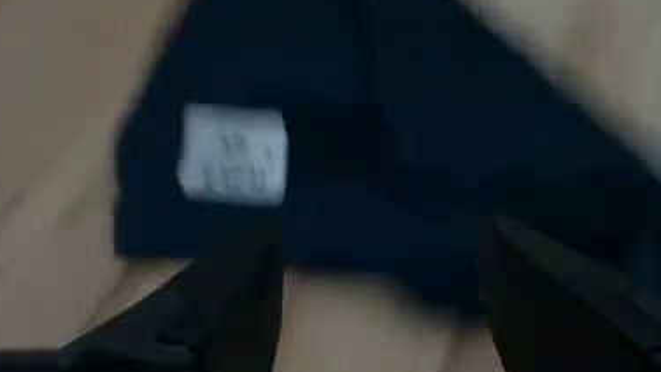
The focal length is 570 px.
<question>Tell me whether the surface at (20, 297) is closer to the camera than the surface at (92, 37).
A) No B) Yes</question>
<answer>B) Yes</answer>
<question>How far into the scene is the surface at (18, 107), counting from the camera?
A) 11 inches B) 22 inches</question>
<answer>A) 11 inches</answer>
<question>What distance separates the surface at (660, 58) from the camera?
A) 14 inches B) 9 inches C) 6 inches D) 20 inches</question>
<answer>A) 14 inches</answer>
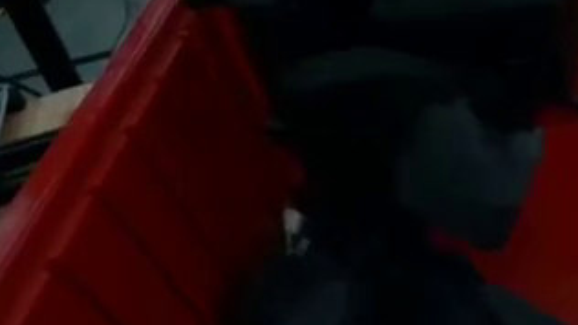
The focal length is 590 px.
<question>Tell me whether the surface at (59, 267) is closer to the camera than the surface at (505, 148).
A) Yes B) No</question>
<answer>A) Yes</answer>
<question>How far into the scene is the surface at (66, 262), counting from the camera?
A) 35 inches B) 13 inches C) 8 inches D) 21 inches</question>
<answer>C) 8 inches</answer>
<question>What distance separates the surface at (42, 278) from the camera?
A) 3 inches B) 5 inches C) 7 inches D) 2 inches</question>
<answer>C) 7 inches</answer>
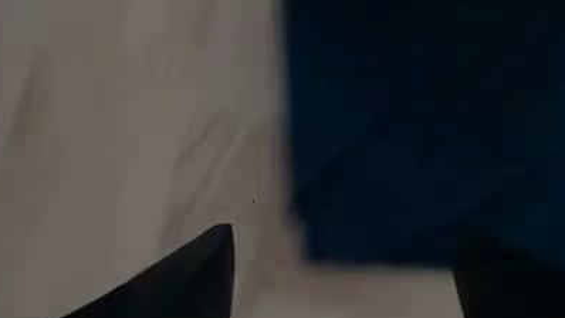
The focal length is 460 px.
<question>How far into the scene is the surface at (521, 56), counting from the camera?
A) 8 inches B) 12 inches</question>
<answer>A) 8 inches</answer>
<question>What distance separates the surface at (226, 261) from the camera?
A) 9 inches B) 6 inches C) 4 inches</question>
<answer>C) 4 inches</answer>
